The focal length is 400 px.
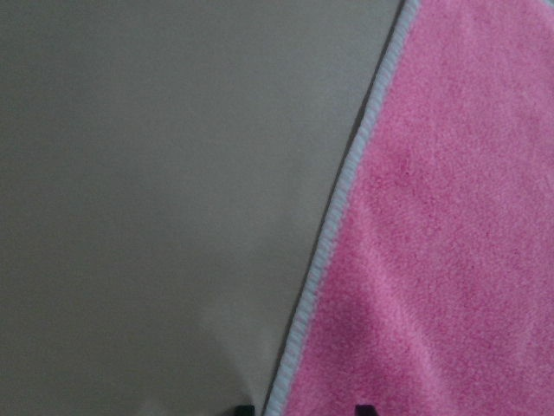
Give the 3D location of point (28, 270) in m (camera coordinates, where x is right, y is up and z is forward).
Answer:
(-0.086, -0.021, 0.139)

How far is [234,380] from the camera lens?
16.0 centimetres

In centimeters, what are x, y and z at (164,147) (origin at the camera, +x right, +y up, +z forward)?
(-4.3, 2.4, 15.4)

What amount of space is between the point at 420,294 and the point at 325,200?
0.062 meters

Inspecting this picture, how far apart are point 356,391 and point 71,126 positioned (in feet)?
0.510

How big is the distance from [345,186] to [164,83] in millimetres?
86

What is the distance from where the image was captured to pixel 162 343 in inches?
5.97

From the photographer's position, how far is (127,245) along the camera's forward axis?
149 mm

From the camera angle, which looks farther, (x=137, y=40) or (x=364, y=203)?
(x=364, y=203)

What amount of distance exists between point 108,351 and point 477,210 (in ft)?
0.569

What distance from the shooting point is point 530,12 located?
20.8 centimetres

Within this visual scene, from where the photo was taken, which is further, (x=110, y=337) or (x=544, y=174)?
(x=544, y=174)

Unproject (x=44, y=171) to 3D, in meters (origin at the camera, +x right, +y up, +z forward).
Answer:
(-0.082, 0.014, 0.142)

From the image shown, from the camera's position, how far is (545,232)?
20.6 cm

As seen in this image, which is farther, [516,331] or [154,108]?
[516,331]

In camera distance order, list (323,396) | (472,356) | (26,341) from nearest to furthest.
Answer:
(26,341) < (323,396) < (472,356)

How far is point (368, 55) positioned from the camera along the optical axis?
0.598 feet

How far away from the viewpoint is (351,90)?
0.588ft

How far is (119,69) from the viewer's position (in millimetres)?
150

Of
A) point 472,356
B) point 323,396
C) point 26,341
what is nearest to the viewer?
point 26,341

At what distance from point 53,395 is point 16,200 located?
6.9cm

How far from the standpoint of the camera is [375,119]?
18.1 centimetres

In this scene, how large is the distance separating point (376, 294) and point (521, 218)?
0.296ft
